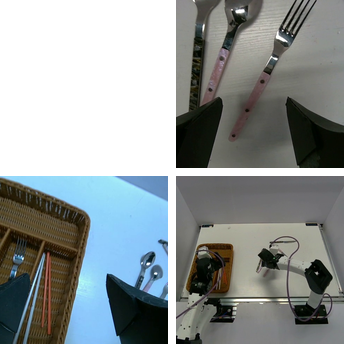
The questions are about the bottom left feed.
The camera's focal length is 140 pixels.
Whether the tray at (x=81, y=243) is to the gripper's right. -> yes
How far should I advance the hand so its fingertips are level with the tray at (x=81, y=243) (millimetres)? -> I'd say 182 millimetres.
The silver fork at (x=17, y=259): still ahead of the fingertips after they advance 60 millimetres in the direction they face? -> yes
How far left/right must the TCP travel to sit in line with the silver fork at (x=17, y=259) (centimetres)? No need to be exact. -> Around 13 centimetres left.
